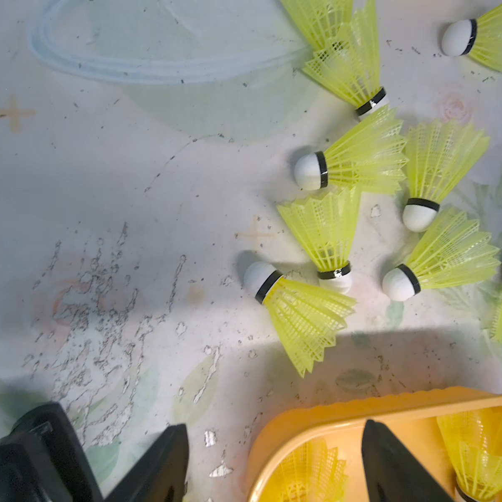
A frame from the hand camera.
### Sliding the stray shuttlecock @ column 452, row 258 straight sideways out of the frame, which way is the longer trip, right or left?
left

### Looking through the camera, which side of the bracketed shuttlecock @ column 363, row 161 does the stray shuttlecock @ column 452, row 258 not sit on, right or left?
left

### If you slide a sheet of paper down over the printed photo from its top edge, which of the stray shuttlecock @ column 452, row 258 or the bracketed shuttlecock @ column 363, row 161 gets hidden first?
the bracketed shuttlecock

